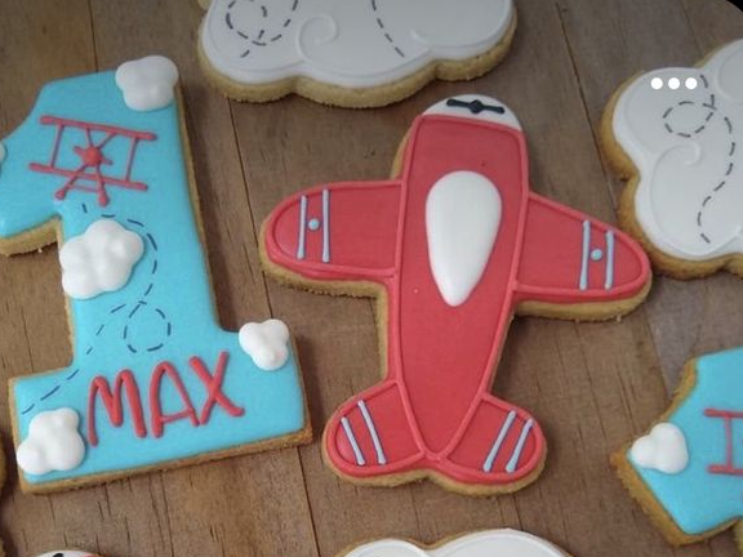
Query: Now find how far the red icing on cookie at x=449, y=293 is from pixel x=312, y=485. Use a full sentence.
Result: In the real scene, pixel x=312, y=485 and the red icing on cookie at x=449, y=293 are separated by 57 millimeters, point to point.
Query: Please give distance of pixel x=332, y=280 from the small white cloud shape at x=98, y=259. Use a full sentence.
Result: The Euclidean distance from pixel x=332, y=280 to the small white cloud shape at x=98, y=259 measures 58 millimeters.
Query: Estimate how far from the lens the red icing on cookie at x=449, y=293 is. Use a full sentence.
Result: The range from the camera to the red icing on cookie at x=449, y=293 is 351 millimeters.
Query: How far back from the lens is the decorated sugar cookie at x=125, y=289? Use a full sentence.
Result: In camera coordinates, the decorated sugar cookie at x=125, y=289 has a depth of 358 millimeters.
Query: How far is the small white cloud shape at x=98, y=259 from me, looking through this camera? Use a full sentence.
Result: The photo places the small white cloud shape at x=98, y=259 at a depth of 358 millimeters.
Query: Depth to pixel x=72, y=362, please. Use a full sentence.
Result: From the viewpoint of this photo, pixel x=72, y=362 is 356 millimeters away.
